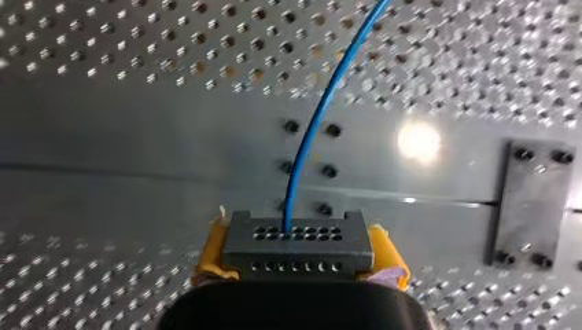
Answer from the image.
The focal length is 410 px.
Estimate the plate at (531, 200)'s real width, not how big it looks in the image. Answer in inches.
About 1.9in, judging by the image.

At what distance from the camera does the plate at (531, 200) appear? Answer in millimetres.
309mm, roughly.

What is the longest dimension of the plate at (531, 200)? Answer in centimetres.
Estimated 9.5cm.

